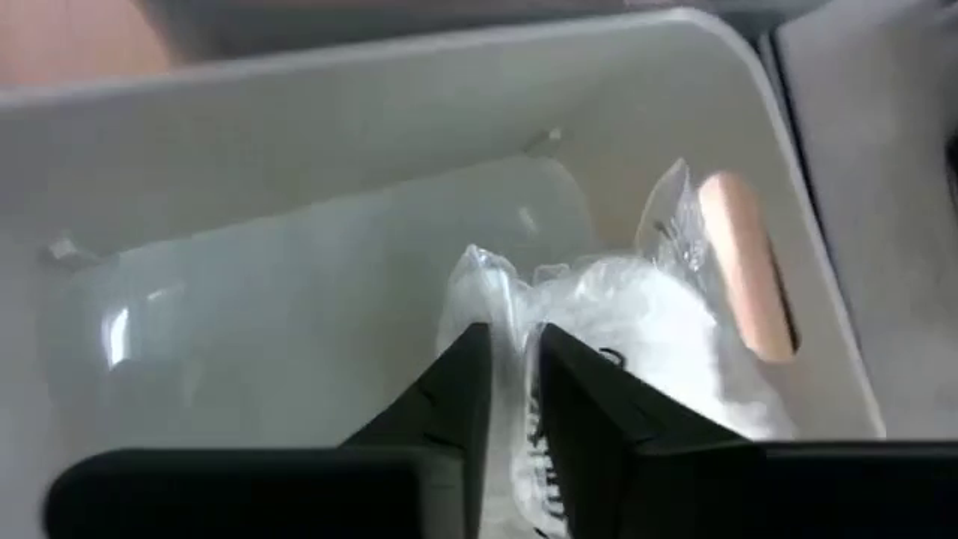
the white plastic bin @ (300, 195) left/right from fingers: left 0.064 m
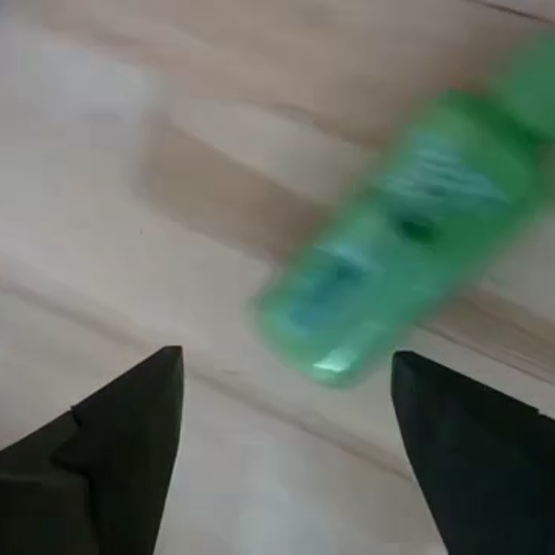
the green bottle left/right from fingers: right 0.030 m
